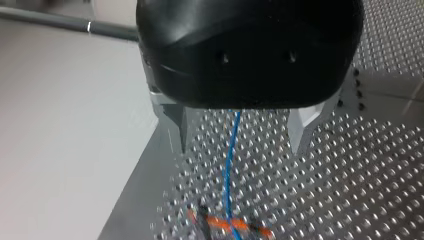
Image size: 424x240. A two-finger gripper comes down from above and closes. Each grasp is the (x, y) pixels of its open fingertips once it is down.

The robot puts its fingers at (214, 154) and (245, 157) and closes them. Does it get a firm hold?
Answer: Yes

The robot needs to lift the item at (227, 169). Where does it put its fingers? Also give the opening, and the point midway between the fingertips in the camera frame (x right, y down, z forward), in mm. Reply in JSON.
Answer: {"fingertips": [[214, 152], [245, 156]], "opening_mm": 41, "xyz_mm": [19, 32, 394]}

